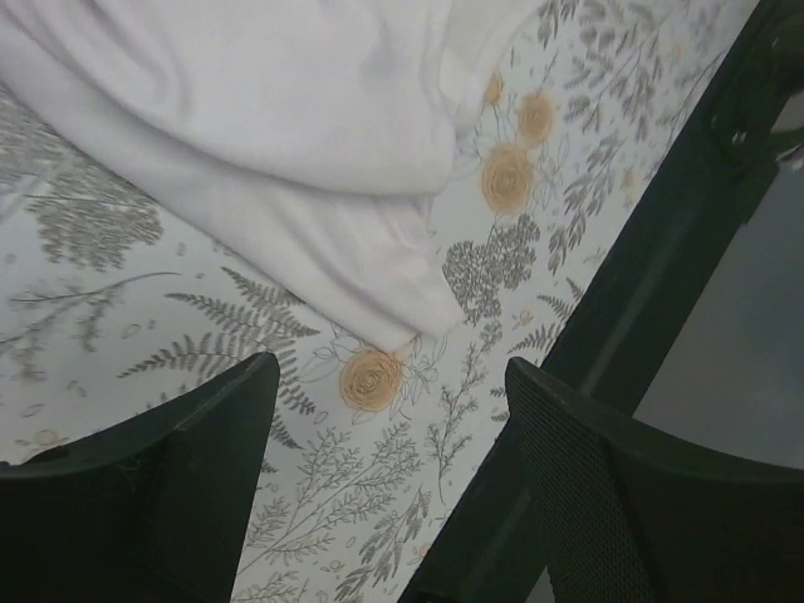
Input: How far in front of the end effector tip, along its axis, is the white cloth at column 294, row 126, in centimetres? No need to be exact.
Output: 11 centimetres
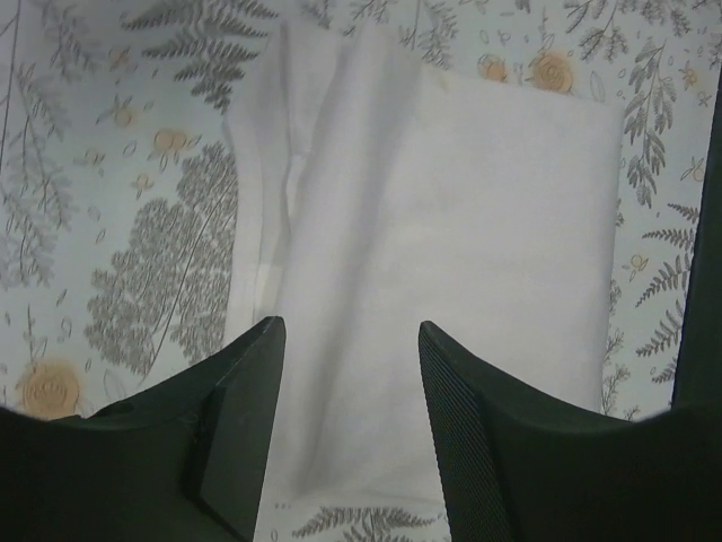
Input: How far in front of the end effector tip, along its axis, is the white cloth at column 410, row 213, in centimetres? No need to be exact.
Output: 10 centimetres
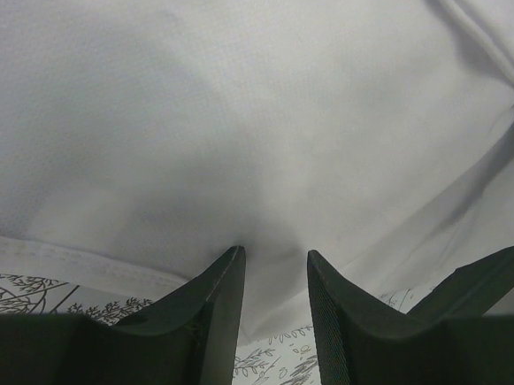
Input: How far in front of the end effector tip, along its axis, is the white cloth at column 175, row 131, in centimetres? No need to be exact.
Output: 1 centimetre
